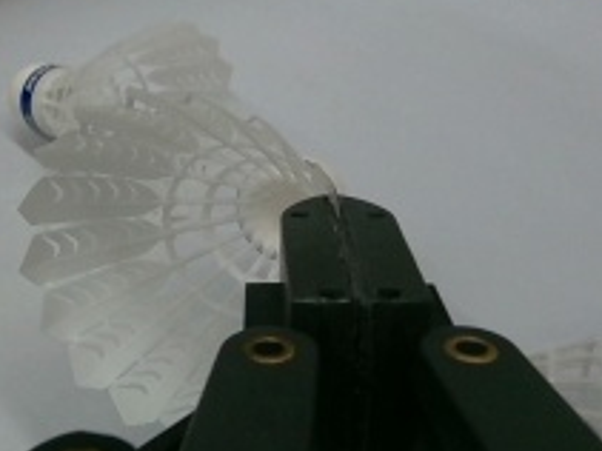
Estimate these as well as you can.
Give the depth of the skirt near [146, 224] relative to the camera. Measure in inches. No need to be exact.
6 inches.
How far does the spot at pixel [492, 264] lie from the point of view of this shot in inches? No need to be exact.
8 inches.
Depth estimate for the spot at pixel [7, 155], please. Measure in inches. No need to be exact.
9 inches.
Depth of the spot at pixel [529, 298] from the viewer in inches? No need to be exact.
8 inches.
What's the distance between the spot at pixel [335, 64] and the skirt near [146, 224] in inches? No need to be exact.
6 inches.
